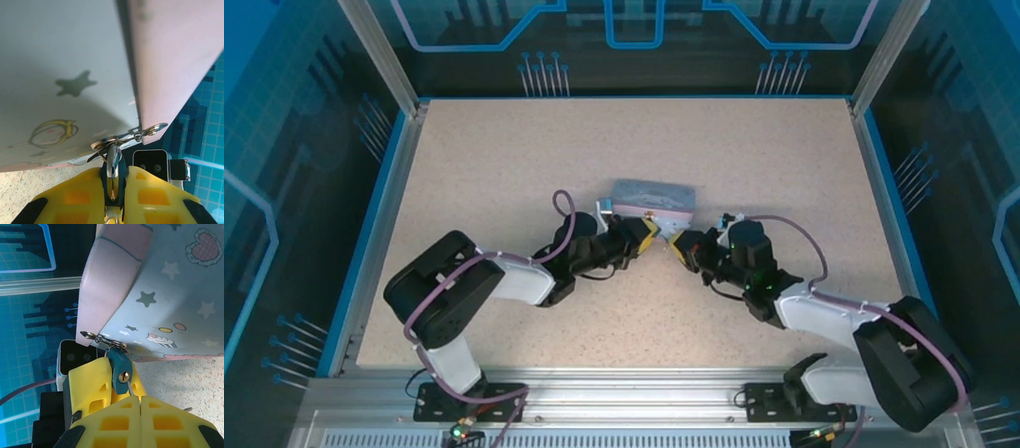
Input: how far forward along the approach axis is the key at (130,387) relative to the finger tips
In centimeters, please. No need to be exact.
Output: 3 cm
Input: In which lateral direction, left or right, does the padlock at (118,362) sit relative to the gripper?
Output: left
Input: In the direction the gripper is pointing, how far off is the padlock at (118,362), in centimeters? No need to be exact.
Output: 3 cm
